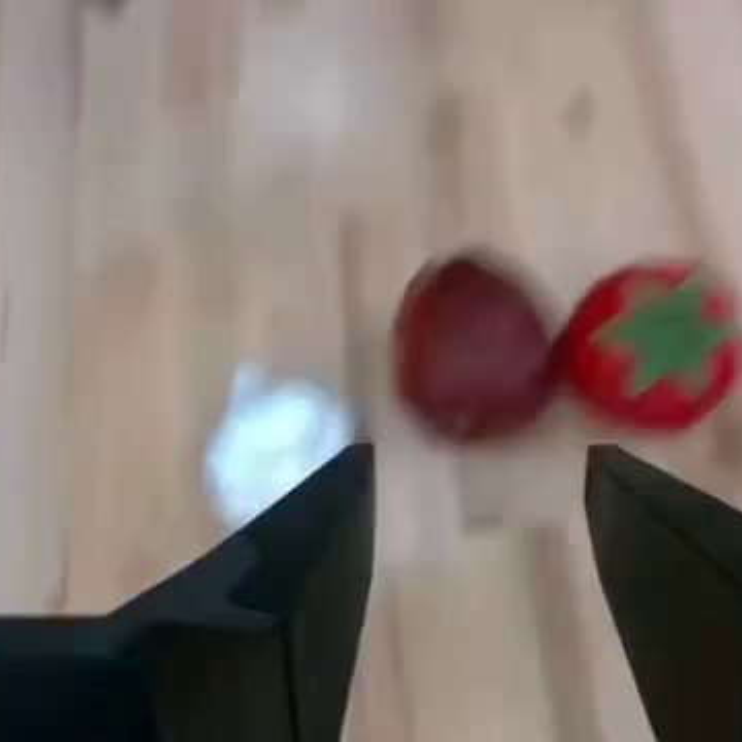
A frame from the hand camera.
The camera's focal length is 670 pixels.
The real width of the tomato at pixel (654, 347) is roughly 2.4 in.
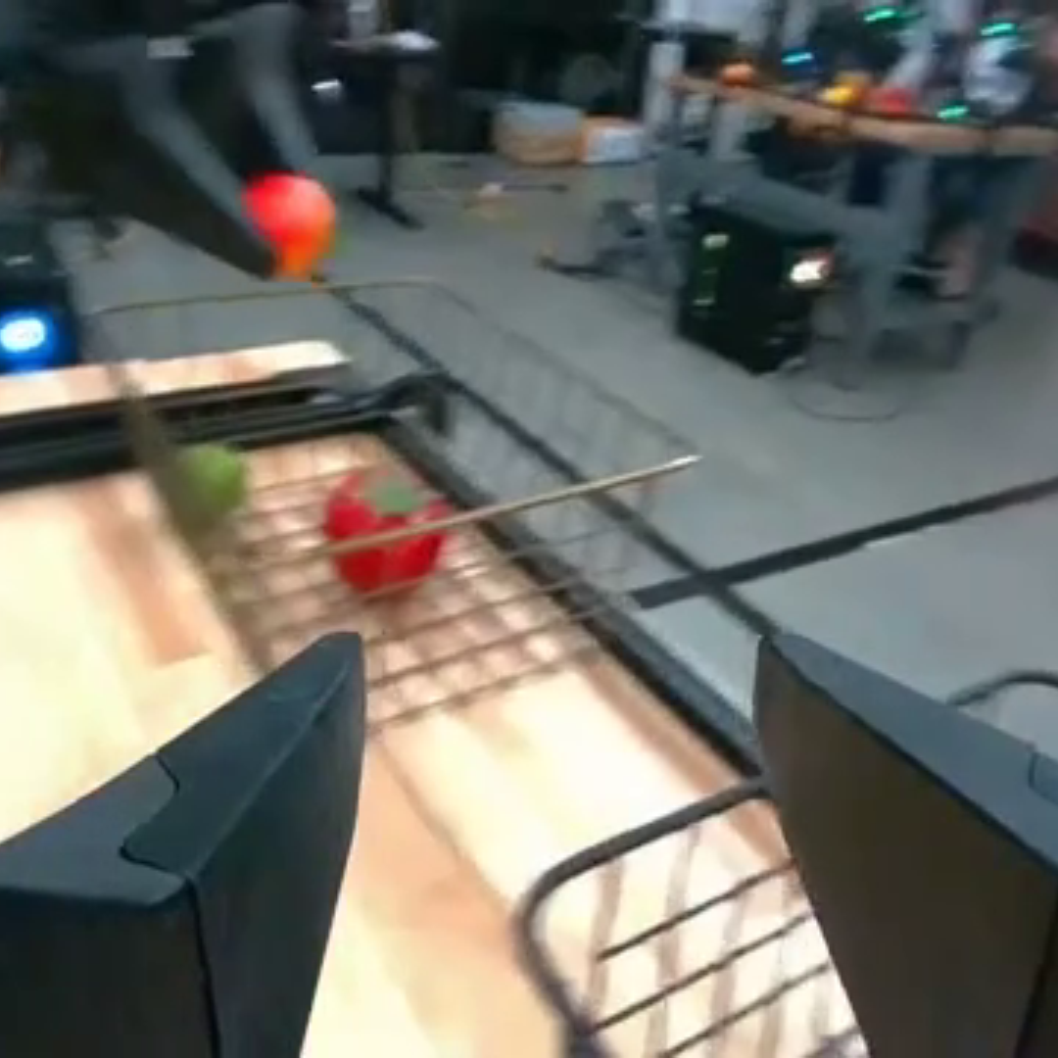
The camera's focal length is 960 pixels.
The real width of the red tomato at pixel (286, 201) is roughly 1.0 in.
